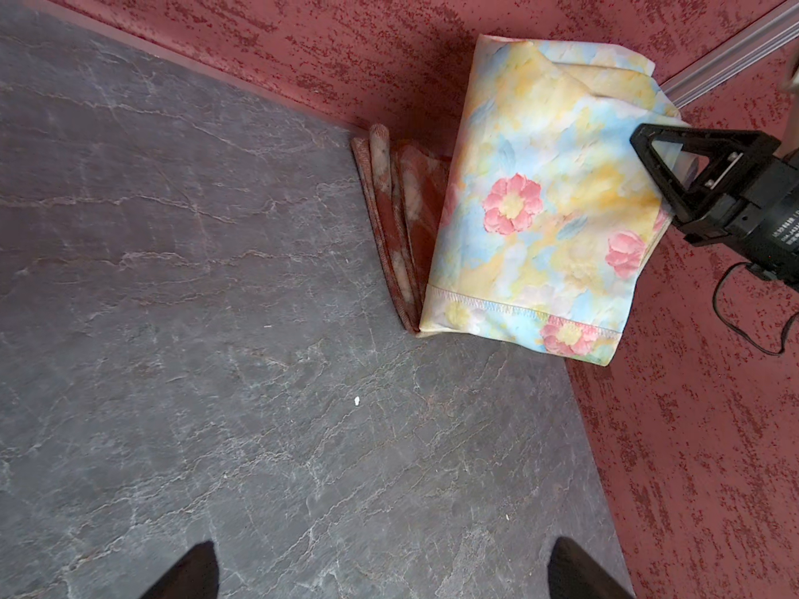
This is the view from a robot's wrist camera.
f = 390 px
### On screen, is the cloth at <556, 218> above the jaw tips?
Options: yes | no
yes

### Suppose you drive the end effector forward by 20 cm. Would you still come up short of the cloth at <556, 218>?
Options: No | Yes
Yes

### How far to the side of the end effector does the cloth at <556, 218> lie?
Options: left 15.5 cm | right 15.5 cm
right 15.5 cm

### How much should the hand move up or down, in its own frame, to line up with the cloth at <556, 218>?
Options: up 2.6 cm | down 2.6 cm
up 2.6 cm

